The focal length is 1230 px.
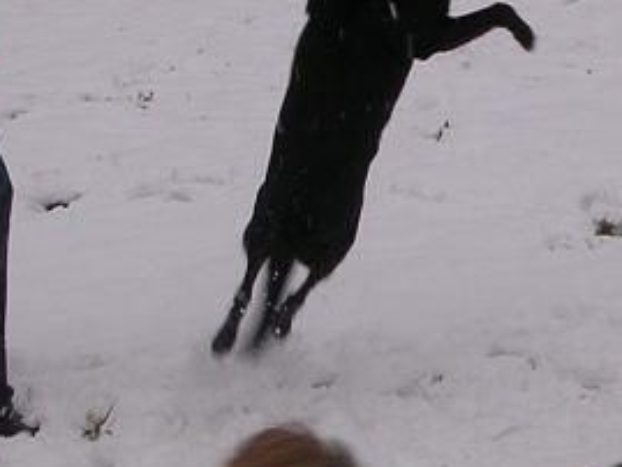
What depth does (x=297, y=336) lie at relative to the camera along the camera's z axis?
15.7ft

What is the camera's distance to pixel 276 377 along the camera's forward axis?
4448 millimetres

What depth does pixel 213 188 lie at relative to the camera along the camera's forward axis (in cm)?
636

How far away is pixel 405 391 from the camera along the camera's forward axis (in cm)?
431

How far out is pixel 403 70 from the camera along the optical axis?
4436 mm

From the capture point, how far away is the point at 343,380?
443 cm

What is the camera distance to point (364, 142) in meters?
4.39

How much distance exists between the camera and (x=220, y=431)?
412 cm
